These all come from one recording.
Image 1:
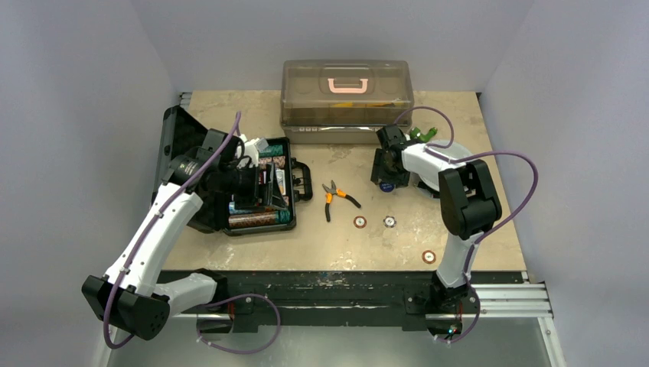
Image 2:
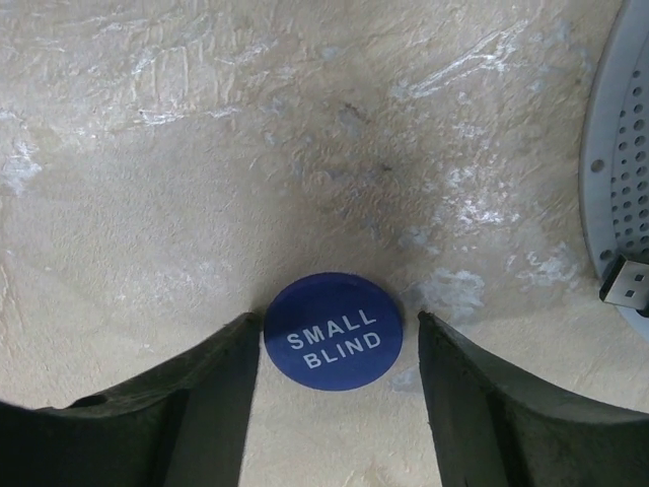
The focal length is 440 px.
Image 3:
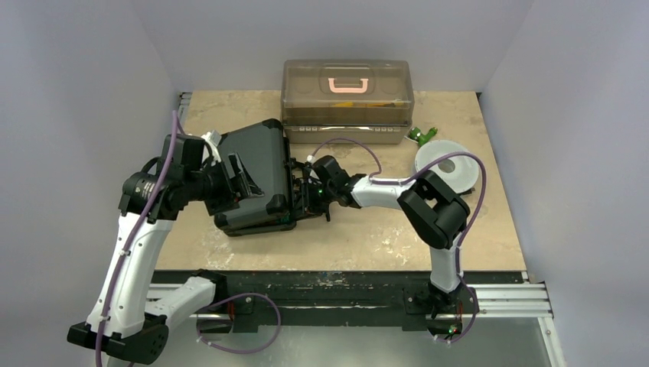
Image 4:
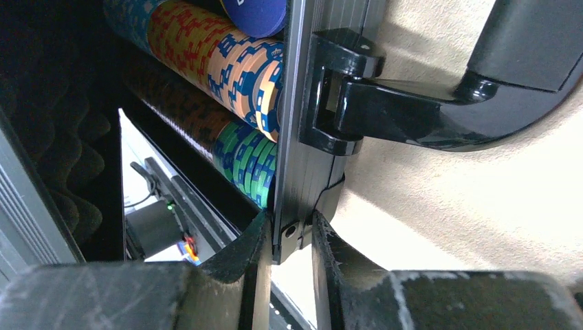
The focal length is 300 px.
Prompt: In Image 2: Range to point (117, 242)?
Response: 142 mm.

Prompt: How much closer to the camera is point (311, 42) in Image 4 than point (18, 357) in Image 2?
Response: 75 mm.

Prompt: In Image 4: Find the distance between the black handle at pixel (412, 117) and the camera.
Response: 88 mm.

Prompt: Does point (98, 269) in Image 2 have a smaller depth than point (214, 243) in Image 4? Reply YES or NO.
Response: YES.

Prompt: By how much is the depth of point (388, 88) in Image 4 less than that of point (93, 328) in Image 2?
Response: 69 mm.

